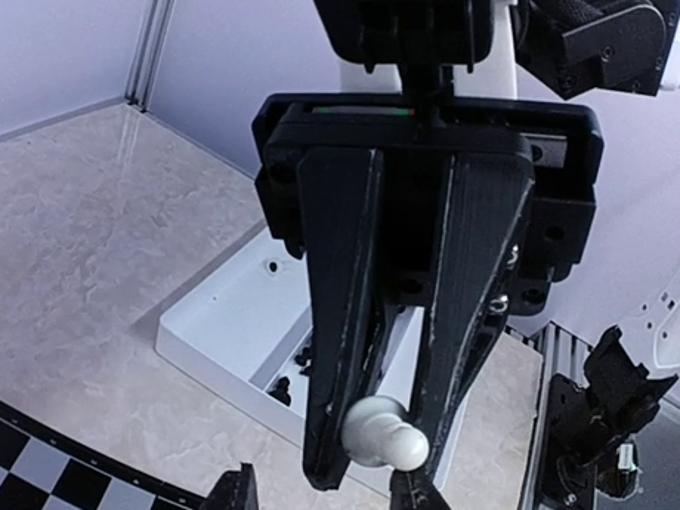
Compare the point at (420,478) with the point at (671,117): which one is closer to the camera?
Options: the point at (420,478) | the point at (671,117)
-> the point at (420,478)
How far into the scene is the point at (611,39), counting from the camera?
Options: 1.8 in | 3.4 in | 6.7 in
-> 6.7 in
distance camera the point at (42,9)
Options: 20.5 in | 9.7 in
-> 20.5 in
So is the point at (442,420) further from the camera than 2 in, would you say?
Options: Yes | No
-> Yes
